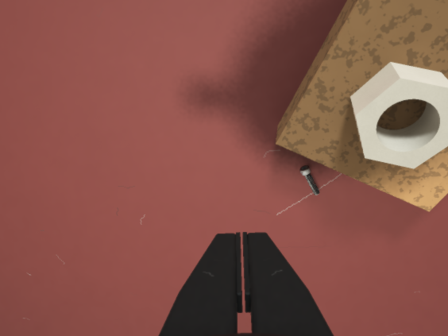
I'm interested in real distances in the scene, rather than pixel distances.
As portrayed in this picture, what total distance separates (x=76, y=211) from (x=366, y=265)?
0.219 metres

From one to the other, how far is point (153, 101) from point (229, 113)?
0.046 m

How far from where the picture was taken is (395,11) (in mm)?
149

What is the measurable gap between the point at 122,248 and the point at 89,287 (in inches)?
2.83

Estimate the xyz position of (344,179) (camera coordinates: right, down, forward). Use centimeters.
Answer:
(7.4, 0.7, 22.5)

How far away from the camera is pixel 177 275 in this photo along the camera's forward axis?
304mm

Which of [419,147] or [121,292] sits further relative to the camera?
[121,292]

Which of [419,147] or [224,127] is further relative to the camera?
[224,127]

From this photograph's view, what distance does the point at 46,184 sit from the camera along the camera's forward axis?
27.3 centimetres

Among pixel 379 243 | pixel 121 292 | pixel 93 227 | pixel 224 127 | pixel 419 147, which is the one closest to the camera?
pixel 419 147

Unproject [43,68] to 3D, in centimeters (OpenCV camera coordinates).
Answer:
(-10.7, -5.9, 21.9)

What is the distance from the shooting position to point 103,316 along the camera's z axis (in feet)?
1.178

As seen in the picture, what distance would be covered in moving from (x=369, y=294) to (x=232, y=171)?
14.6 cm

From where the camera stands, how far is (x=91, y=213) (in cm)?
28.2

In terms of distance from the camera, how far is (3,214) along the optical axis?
300mm

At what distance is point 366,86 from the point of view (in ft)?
0.536

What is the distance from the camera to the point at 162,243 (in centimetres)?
28.6
